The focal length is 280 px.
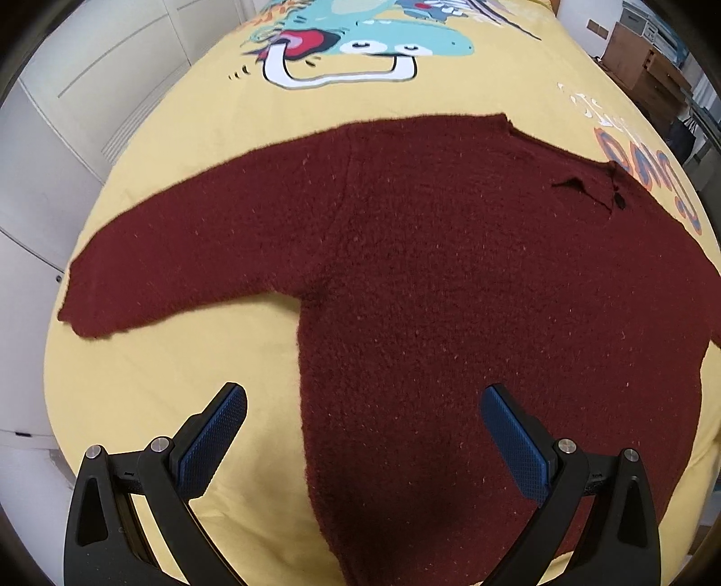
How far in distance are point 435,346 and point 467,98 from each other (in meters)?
0.321

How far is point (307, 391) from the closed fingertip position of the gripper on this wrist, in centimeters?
6.7

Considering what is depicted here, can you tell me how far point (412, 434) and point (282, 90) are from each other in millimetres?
434

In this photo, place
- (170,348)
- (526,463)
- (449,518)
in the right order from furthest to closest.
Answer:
(170,348), (449,518), (526,463)

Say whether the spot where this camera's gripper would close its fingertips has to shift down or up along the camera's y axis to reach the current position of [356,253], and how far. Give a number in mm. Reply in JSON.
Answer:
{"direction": "up", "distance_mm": 72}

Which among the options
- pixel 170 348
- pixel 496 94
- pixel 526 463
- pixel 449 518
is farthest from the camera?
pixel 496 94

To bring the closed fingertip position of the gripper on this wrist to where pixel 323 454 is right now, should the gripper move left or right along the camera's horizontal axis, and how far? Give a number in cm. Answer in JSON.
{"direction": "left", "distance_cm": 2.8}

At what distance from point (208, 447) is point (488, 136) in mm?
318

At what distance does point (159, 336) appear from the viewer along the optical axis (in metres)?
0.202

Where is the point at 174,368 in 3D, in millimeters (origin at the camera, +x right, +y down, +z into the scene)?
(-165, 55, 194)

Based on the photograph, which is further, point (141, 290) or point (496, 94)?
point (496, 94)

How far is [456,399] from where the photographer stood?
0.559ft

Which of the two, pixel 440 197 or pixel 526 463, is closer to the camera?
pixel 526 463

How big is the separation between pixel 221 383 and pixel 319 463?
96mm

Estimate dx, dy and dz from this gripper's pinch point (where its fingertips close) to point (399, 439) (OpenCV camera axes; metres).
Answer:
(0.023, 0.055, 0.036)

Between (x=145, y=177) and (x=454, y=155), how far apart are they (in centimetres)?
40.7

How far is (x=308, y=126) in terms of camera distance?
256mm

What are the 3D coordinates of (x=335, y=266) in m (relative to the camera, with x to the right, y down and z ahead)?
(-0.020, -0.027, 0.195)

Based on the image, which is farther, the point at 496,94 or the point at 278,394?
the point at 496,94

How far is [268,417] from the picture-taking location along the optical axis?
0.181 m

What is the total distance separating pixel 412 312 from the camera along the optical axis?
18.6 centimetres

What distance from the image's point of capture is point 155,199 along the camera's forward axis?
0.772 feet

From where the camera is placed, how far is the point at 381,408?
0.567 ft

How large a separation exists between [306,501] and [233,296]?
0.551 ft

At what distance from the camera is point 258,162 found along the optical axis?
0.229m

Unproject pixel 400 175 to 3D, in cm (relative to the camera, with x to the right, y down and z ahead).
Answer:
(3.1, -11.0, 21.5)

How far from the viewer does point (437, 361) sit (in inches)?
6.99
